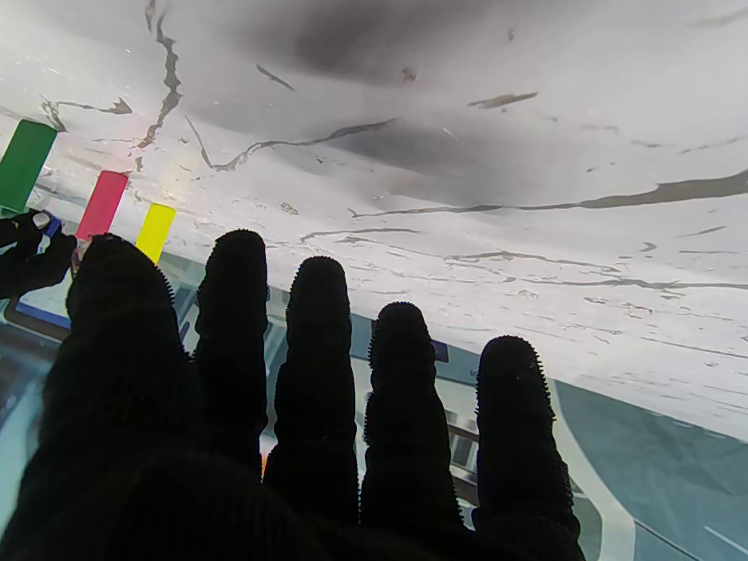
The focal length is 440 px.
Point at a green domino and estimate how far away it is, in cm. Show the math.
Location: (20, 167)
Edges: (2, 157), (39, 173)
Apparent size = √((39 - 2)² + (173 - 157)²) = 40 px
Real size ≈ 1.9 cm
Depth = focal length × real size / apparent size = 440 × 1.9 / 40 = 20.9 cm
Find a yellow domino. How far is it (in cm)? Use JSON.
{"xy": [158, 220], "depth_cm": 30.1}
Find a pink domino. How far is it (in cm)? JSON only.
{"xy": [98, 216], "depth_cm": 25.5}
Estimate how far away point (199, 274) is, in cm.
89.4
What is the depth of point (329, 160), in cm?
12.9
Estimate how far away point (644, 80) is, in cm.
6.3
